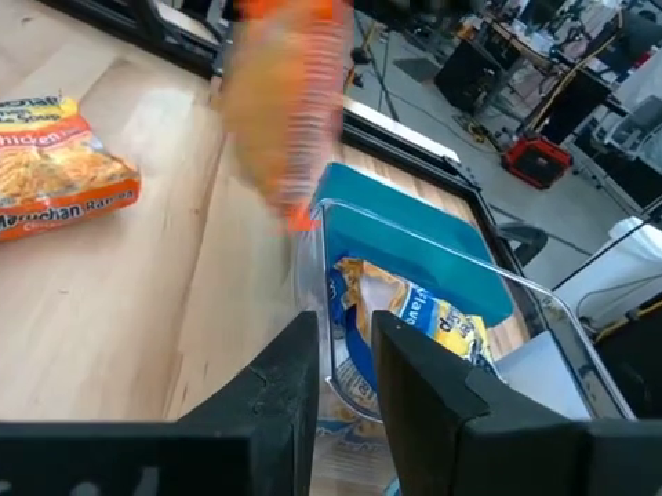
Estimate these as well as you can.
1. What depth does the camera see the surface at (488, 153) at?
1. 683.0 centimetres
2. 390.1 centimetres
2. 390.1 centimetres
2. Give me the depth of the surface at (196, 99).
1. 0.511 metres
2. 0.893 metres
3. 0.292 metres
1. 0.511 metres
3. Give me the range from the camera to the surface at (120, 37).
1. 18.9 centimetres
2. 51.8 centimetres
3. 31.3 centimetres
2. 51.8 centimetres
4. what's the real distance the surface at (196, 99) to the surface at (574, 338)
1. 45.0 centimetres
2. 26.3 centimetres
1. 45.0 centimetres
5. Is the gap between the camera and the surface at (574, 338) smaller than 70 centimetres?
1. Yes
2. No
1. Yes
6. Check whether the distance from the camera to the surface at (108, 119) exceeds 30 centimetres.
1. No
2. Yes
2. Yes
